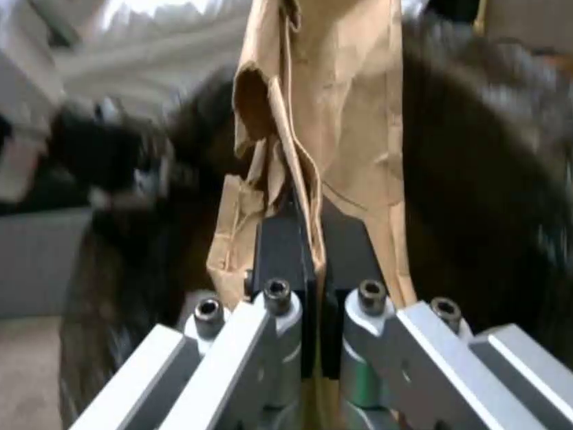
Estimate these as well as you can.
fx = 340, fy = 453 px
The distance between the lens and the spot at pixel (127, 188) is 17.0 cm.
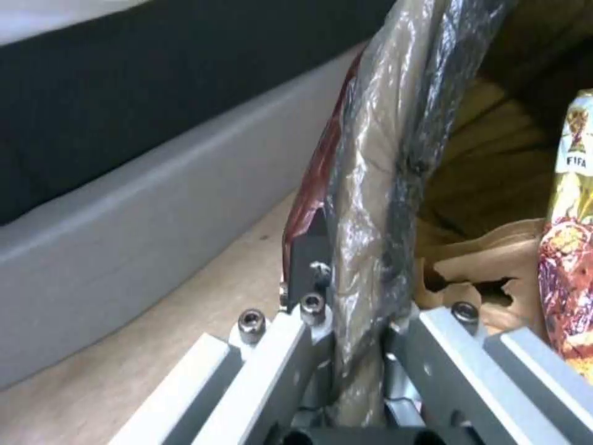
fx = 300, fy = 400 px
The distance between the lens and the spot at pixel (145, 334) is 45.9 cm.
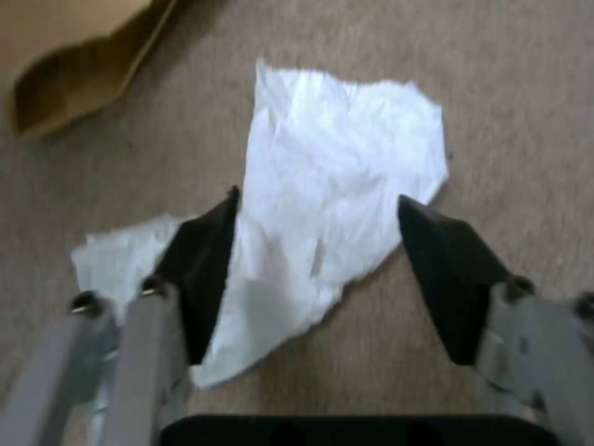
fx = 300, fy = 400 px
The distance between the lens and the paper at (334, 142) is 18.0 cm.
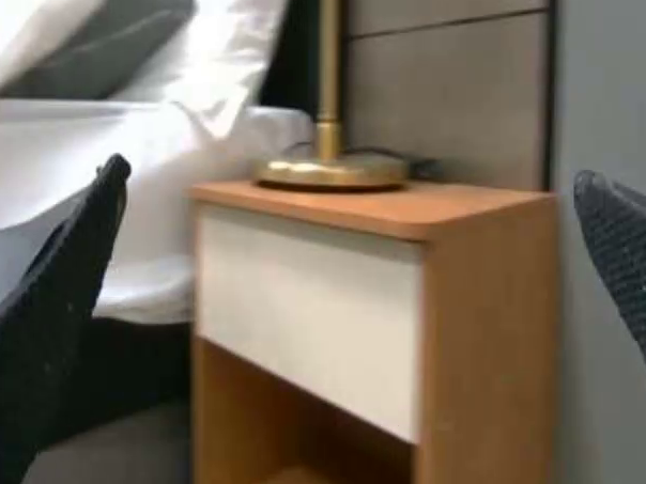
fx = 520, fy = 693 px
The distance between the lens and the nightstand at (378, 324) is 49.3 cm.
